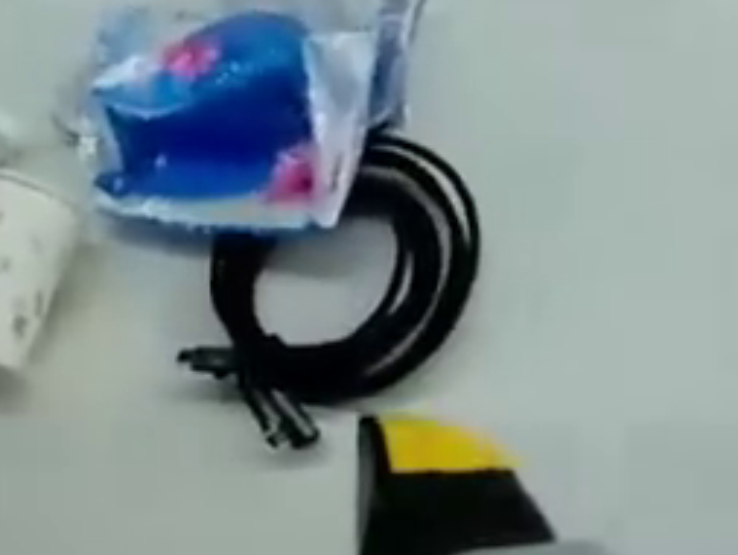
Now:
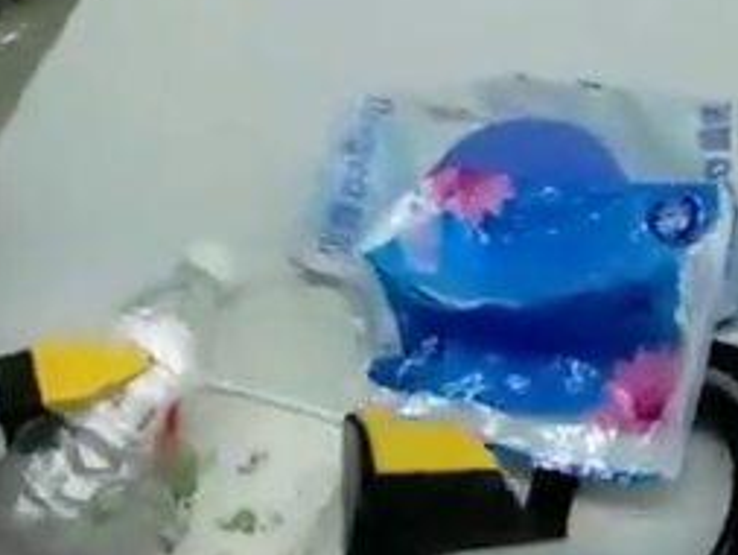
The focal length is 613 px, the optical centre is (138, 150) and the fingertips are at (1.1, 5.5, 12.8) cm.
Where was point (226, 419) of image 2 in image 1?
out of view
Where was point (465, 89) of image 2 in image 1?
out of view
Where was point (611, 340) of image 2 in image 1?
[272, 132]
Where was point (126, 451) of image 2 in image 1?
out of view
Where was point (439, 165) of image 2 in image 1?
[172, 45]
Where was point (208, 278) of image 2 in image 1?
out of view
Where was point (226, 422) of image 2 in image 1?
out of view
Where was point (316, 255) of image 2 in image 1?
[73, 118]
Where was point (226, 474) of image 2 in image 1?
out of view
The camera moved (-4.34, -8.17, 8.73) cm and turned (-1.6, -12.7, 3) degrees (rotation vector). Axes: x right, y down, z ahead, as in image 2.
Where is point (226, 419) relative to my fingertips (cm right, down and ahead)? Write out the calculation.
Same point in image 1: out of view, so can't triangulate
Depth ≈ 20.2 cm
Right of the camera ≈ 3.1 cm
Down from the camera ≈ 9.6 cm
Offset = (right, down, depth) − fingertips = (3.1, 9.6, 20.2) − (1.1, 5.5, 12.8) = (2.0, 4.1, 7.4) cm
Between the fingers? no
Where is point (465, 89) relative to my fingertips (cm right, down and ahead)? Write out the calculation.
Same point in image 1: out of view, so can't triangulate
Depth ≈ 27.9 cm
Right of the camera ≈ 16.6 cm
Down from the camera ≈ -3.1 cm
Offset = (right, down, depth) − fingertips = (16.6, -3.1, 27.9) − (1.1, 5.5, 12.8) = (15.5, -8.6, 15.1) cm
Between the fingers? no
